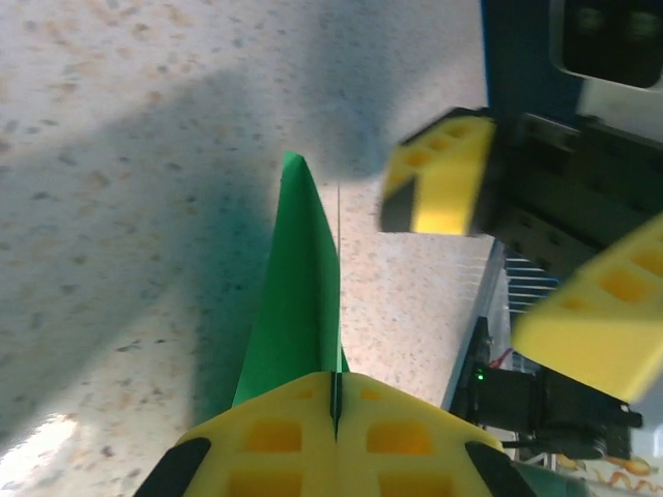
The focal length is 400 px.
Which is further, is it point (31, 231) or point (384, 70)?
point (384, 70)

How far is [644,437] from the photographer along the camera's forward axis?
1.091 feet

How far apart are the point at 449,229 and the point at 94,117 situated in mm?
151

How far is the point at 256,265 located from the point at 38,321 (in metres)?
0.072

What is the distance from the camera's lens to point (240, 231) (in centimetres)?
14.1

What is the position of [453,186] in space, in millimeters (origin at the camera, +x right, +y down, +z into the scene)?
(54, -27, 178)

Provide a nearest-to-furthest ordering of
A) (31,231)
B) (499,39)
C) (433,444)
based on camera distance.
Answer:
1. (433,444)
2. (31,231)
3. (499,39)

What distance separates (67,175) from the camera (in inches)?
3.61

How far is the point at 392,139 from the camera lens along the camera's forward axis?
10.07 inches

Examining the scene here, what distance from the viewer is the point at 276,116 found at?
0.511ft

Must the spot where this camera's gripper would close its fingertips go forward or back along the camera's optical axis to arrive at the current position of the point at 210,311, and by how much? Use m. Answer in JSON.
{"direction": "forward", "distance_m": 0.037}

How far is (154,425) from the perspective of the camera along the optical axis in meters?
0.113

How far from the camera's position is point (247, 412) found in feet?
0.231

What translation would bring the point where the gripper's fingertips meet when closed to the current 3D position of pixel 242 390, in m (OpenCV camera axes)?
(-0.032, 0.015, 0.044)

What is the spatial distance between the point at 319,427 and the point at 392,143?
8.53 inches

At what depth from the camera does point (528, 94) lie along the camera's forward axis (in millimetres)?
562

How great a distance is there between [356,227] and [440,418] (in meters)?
0.154

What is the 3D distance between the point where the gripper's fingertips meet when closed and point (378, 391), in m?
0.017

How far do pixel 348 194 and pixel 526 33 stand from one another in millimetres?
481

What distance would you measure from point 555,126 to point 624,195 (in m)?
0.044

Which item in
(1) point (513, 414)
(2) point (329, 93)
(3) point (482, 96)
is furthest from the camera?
(3) point (482, 96)

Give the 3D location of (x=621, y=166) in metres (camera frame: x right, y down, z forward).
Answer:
(0.109, -0.031, 0.150)

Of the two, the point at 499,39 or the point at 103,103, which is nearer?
the point at 103,103

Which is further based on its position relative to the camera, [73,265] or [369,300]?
[369,300]

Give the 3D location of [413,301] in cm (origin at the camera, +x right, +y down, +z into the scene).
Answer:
(6.1, 4.0, 29.8)

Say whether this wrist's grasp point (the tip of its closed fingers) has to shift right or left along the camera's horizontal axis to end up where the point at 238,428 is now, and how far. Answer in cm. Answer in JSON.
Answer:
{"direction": "left", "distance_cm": 1.6}

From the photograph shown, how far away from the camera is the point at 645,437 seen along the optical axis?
33.2 cm
